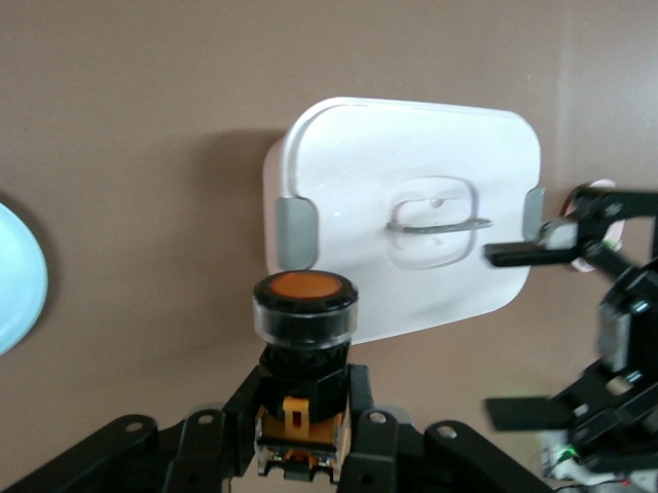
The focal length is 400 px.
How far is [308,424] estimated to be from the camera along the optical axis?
0.424 feet

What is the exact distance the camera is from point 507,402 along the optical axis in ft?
0.947

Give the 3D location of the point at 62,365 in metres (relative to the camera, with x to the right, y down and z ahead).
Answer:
(-0.288, 0.122, 0.421)

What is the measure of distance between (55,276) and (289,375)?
0.386 m

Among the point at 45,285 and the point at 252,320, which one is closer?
the point at 45,285

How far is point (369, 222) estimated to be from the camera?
1.247ft

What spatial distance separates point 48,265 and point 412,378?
0.533 meters

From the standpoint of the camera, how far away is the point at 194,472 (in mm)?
87

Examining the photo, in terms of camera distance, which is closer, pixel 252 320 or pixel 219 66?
pixel 219 66

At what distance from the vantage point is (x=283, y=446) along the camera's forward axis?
0.127m

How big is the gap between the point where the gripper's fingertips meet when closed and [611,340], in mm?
220

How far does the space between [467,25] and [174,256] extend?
521mm

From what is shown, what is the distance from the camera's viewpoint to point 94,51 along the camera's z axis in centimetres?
38.4

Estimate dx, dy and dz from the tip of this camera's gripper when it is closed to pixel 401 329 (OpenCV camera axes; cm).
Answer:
(8.4, 2.1, 26.1)

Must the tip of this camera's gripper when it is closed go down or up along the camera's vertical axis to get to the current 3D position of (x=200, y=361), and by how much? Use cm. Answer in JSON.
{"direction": "down", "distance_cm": 7.4}

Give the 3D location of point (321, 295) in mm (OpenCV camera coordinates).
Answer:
(-4, 15, 131)

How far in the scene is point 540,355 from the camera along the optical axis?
81.5 centimetres

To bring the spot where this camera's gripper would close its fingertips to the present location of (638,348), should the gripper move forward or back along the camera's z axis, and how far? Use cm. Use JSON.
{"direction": "forward", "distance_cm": 9.1}

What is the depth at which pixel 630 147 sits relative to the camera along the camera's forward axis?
82.4cm

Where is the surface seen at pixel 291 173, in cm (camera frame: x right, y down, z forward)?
(-3.5, -6.6, 33.8)

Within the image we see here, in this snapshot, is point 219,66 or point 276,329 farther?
point 219,66

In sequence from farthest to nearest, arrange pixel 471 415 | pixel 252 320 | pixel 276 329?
pixel 471 415, pixel 252 320, pixel 276 329

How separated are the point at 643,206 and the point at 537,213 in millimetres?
196

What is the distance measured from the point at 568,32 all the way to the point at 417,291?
580 millimetres

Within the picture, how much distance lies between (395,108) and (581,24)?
55.8cm

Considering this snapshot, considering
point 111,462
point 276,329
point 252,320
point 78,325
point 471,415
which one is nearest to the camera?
point 111,462

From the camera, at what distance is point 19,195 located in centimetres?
37.8
